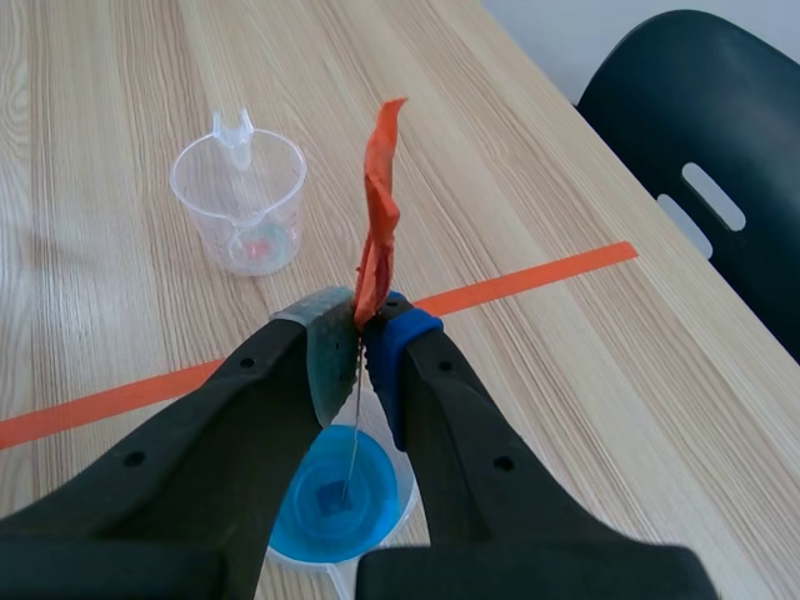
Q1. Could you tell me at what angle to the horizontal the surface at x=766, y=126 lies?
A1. 58°

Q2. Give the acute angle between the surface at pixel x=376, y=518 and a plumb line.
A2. 58°

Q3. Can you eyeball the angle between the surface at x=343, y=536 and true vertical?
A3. 59°

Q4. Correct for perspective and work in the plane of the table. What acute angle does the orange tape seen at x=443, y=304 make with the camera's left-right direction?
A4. 21°

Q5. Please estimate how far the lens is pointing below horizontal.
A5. 57°

